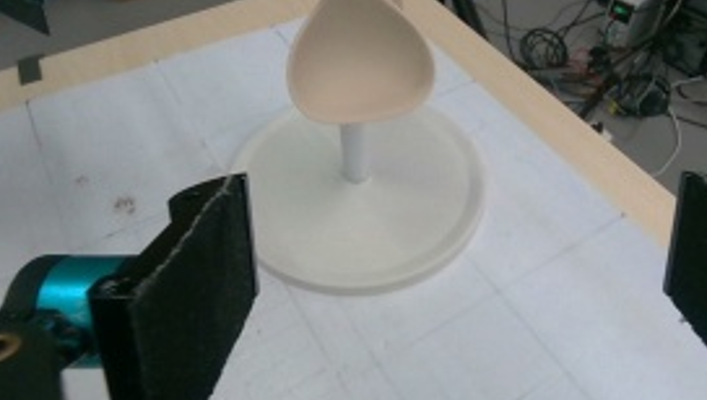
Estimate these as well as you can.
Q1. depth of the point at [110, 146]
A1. approx. 0.518 m

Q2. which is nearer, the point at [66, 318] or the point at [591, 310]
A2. the point at [66, 318]

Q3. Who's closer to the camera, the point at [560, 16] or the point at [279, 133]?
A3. the point at [279, 133]

